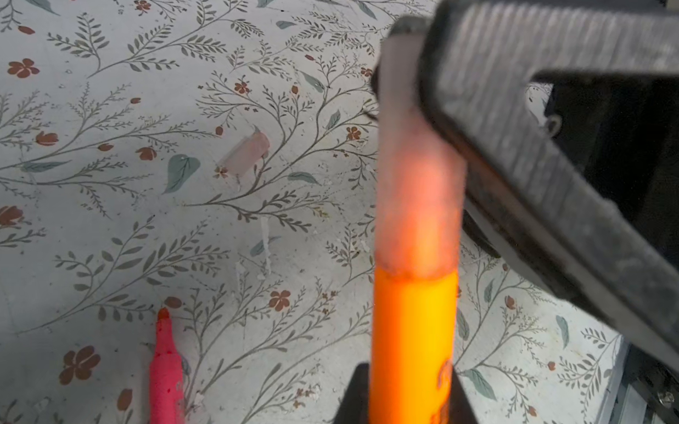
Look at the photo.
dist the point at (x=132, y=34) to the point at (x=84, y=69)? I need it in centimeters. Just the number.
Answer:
5.0
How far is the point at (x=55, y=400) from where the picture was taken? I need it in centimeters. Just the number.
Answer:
21.8
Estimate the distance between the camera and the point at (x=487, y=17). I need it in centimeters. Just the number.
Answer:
4.4
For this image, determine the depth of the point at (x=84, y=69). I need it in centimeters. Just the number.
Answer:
30.3
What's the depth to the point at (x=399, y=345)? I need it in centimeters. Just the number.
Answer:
6.2
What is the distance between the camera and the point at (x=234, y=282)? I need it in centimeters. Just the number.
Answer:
26.5
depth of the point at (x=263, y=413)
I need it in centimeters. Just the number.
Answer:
23.8
